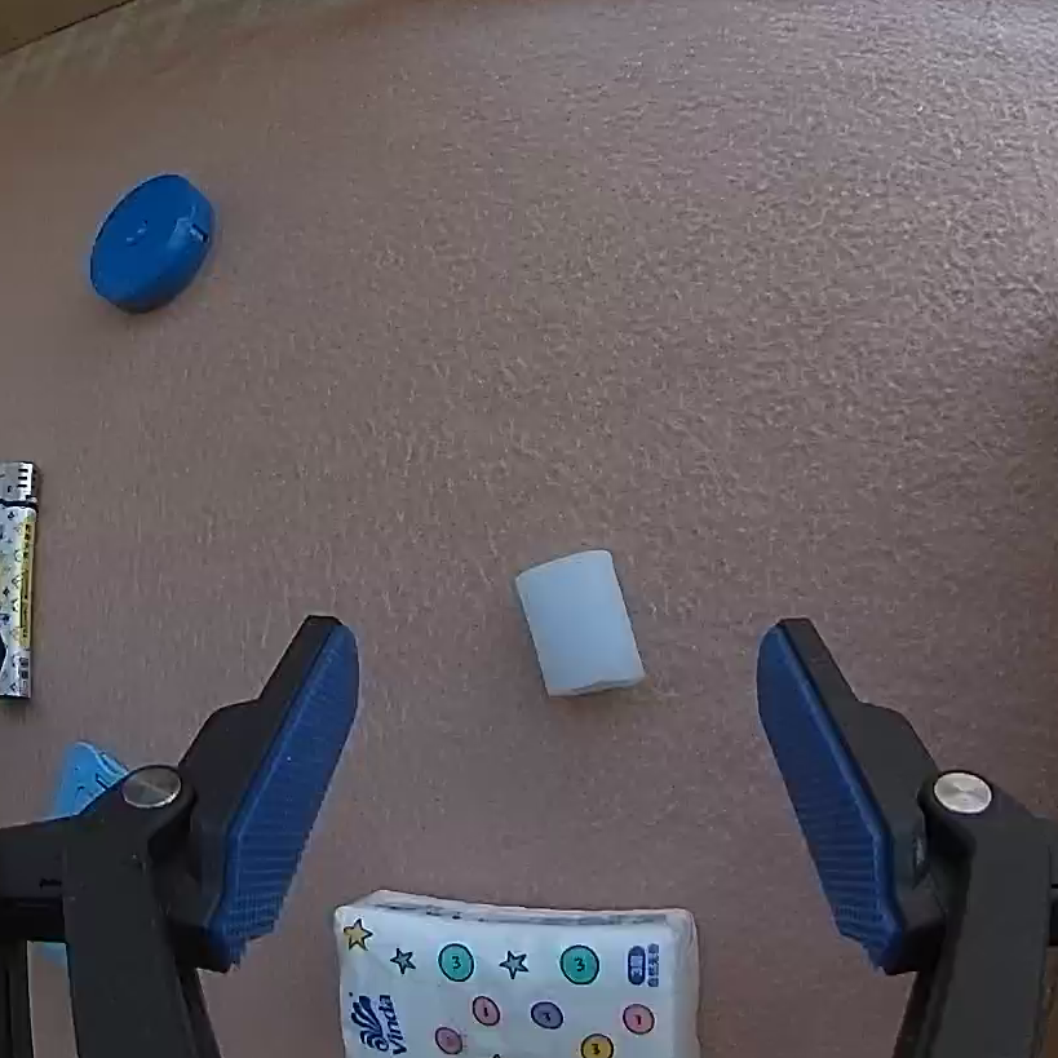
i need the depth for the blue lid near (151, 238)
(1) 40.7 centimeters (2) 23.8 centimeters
2
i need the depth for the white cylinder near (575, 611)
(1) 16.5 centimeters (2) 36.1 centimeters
1
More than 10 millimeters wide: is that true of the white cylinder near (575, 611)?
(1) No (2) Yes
2
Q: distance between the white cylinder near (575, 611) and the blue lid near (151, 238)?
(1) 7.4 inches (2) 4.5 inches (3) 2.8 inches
1
